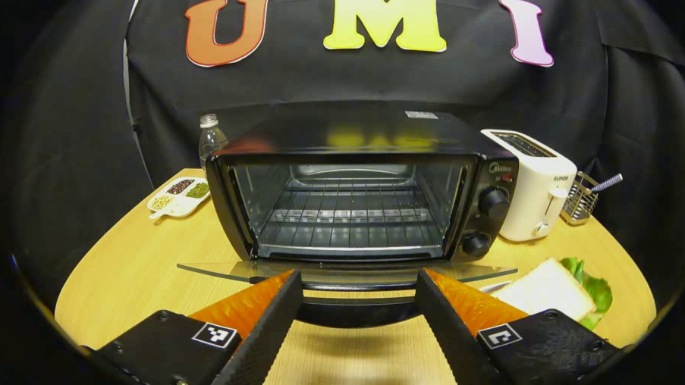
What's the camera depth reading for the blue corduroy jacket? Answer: This image doesn't seem to have a blue corduroy jacket in it.
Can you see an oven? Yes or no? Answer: yes
